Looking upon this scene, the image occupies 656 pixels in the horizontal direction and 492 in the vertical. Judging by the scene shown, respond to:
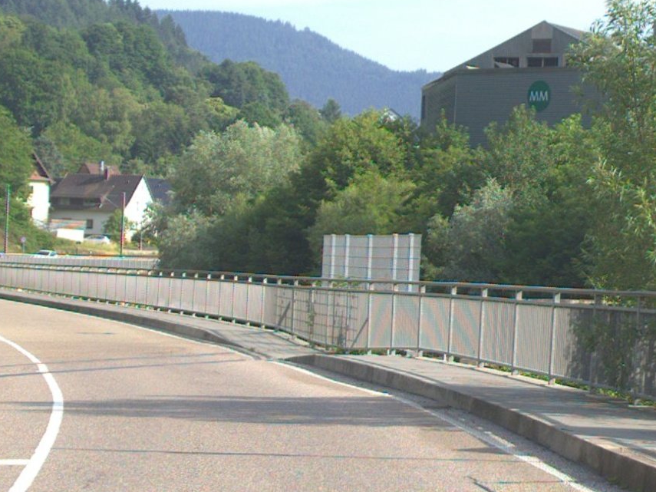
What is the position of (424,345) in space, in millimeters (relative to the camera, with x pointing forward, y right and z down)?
(42852, 1578, 1608)

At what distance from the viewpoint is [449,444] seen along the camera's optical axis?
24.4 meters

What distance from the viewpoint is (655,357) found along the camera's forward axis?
89.6ft

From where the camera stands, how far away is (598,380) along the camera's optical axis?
30.4m

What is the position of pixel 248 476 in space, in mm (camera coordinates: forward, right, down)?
(20675, -626, 1794)

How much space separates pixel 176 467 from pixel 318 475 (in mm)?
1398

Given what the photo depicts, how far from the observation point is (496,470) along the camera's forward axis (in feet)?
69.5

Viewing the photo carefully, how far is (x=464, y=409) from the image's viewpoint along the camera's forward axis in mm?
30271

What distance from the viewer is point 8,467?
21.3 metres

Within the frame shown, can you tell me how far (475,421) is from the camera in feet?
91.8

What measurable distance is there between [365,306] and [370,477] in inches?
1113

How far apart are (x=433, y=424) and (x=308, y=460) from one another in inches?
209

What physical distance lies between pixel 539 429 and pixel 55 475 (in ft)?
20.0

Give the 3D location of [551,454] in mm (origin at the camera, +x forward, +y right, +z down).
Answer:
(23092, 1967, 1829)

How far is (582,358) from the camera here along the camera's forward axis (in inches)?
1234

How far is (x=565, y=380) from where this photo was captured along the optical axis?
105ft

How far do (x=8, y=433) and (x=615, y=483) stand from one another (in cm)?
789
